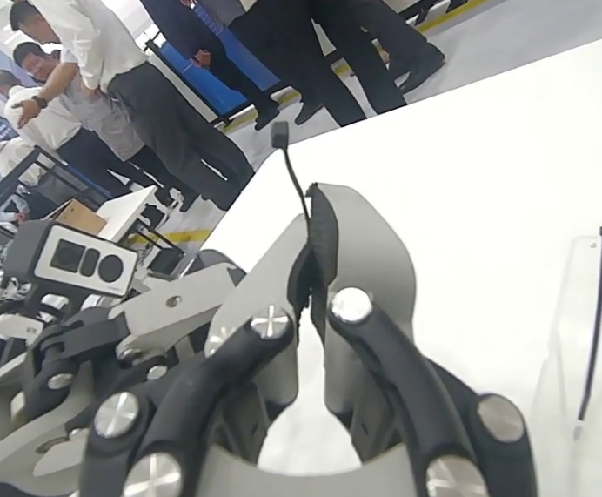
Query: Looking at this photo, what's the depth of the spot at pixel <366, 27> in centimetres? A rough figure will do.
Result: 148 centimeters
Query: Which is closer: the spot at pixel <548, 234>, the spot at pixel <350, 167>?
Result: The spot at pixel <548, 234>
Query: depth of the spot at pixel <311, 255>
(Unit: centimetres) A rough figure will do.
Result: 11 centimeters
